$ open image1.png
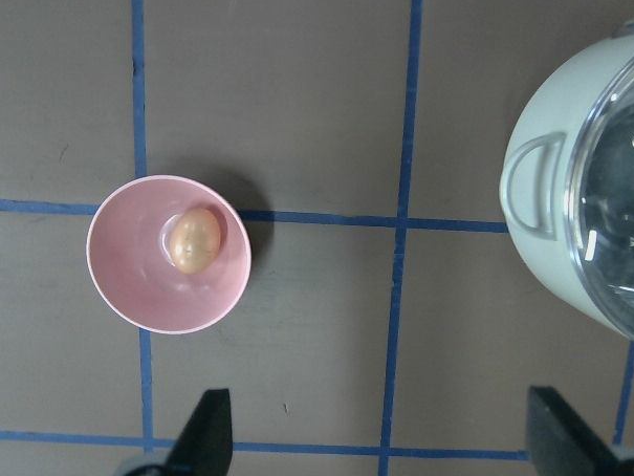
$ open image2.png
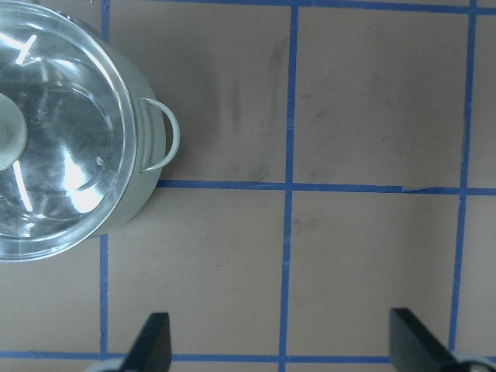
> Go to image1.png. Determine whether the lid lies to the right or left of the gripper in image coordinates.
right
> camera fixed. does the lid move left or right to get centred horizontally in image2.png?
right
